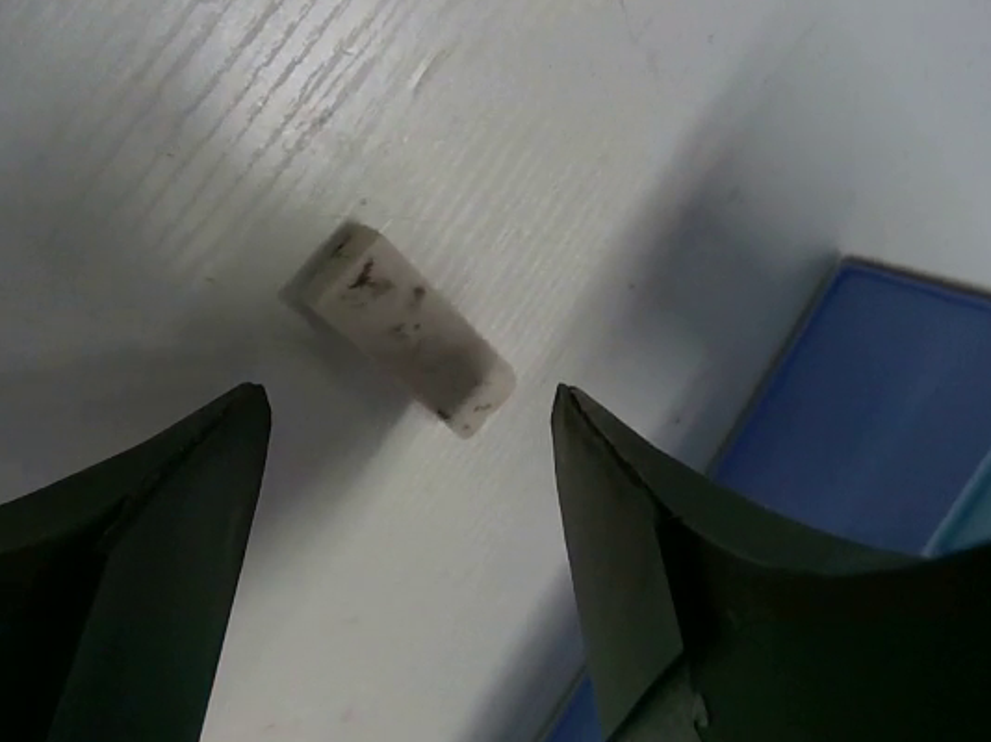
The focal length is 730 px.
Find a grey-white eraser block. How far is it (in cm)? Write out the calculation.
Position in the image: (366, 290)
Endpoints: (382, 366), (440, 296)
Size in pixels = √((440 - 382)² + (366 - 296)²) = 91 px
Physical size ≈ 1.9 cm
Distance from the camera = focal length × physical size / size in pixels = 730 × 1.9 / 91 = 15.2 cm
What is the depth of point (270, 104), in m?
0.136
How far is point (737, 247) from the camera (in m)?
0.210
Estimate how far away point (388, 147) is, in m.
0.150
